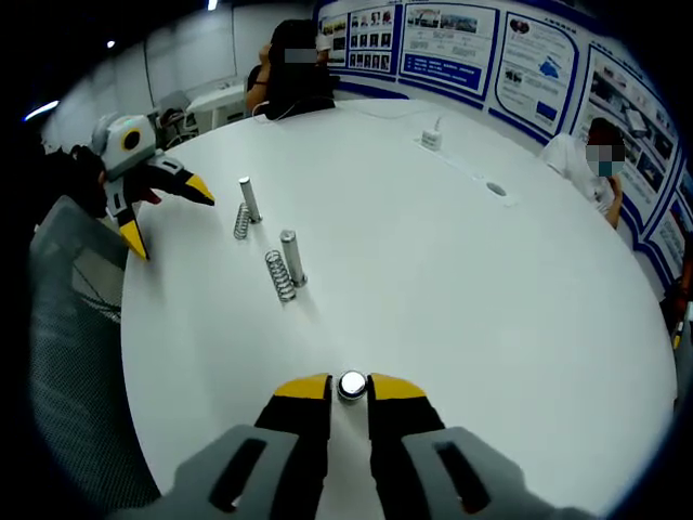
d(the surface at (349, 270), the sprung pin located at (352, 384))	114 mm.
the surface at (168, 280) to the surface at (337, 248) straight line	195 mm.
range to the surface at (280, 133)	447 mm.
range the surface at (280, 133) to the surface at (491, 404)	593 mm.
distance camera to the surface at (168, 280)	195 mm.
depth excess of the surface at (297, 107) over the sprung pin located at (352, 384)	435 mm.
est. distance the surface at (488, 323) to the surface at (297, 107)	713 mm.
